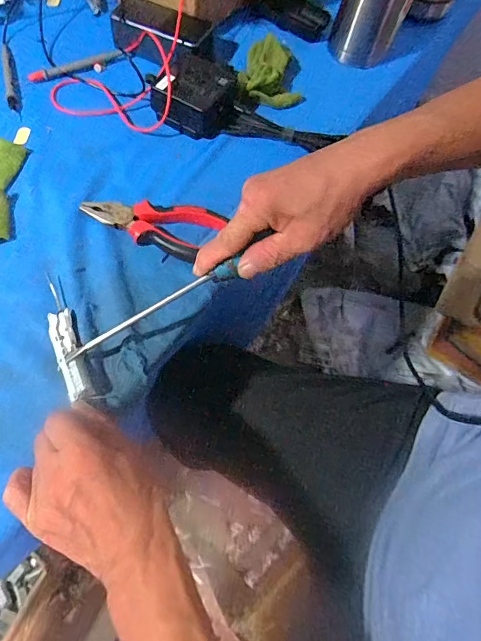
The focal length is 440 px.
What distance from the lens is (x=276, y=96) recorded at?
501mm

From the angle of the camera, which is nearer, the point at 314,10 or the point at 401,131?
the point at 401,131

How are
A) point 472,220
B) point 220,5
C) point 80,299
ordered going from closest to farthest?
point 80,299 → point 220,5 → point 472,220

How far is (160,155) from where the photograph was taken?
0.47 metres

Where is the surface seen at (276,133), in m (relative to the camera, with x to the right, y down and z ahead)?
(0.041, -0.215, 0.481)

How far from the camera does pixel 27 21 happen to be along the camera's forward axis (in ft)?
1.69

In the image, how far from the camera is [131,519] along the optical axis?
1.037ft

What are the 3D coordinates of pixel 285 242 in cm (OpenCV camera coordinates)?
(3.2, -6.0, 32.4)

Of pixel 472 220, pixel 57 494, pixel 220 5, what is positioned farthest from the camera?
pixel 472 220

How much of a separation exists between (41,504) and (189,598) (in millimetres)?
111

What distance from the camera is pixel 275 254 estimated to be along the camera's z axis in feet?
1.08

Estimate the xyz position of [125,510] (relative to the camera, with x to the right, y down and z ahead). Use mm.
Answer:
(-80, 125, 316)

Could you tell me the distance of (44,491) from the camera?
1.012 ft

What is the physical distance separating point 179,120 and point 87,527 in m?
0.40

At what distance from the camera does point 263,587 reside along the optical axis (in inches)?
21.87

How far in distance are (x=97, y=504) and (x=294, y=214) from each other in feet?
0.79

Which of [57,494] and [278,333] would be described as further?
[278,333]

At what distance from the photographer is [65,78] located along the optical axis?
0.49 meters

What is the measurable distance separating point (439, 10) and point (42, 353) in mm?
664

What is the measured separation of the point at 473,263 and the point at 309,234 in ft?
2.61

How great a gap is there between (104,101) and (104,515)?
0.43 metres

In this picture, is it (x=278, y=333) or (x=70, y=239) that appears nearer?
(x=70, y=239)

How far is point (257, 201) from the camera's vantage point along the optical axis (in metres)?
0.31
